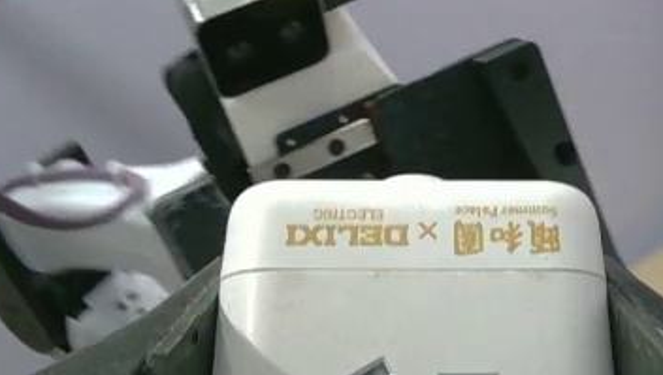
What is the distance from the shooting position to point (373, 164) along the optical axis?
291 millimetres

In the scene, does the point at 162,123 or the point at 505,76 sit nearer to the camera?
the point at 505,76

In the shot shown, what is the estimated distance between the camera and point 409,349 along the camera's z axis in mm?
112

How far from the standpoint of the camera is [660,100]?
29.94 inches

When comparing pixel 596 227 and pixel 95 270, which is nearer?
pixel 596 227

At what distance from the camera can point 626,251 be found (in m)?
0.803

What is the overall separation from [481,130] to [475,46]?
492 millimetres

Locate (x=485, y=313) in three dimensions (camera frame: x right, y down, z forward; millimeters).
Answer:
(21, 17, 113)

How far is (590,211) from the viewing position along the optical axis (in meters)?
0.120

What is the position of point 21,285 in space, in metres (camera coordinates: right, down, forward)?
(-0.202, 0.063, 0.572)

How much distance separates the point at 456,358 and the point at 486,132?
0.180 meters

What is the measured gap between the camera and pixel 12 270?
56.8 cm

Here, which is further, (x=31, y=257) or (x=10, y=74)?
(x=10, y=74)

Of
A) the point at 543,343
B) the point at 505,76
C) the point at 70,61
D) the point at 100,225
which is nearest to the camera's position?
the point at 543,343

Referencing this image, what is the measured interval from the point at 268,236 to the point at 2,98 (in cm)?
72.5

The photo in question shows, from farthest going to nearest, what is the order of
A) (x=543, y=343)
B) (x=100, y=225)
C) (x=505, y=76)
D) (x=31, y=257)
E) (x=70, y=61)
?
(x=70, y=61)
(x=31, y=257)
(x=100, y=225)
(x=505, y=76)
(x=543, y=343)

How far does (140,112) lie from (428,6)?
0.936 feet

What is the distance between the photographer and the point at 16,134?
79.0 centimetres

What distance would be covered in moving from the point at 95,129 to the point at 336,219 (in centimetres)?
70.4

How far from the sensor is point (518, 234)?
0.117 meters

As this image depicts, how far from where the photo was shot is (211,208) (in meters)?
0.262

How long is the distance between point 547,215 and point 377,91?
177 millimetres

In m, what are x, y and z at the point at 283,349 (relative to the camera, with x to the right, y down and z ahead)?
(-0.006, 0.021, 0.113)
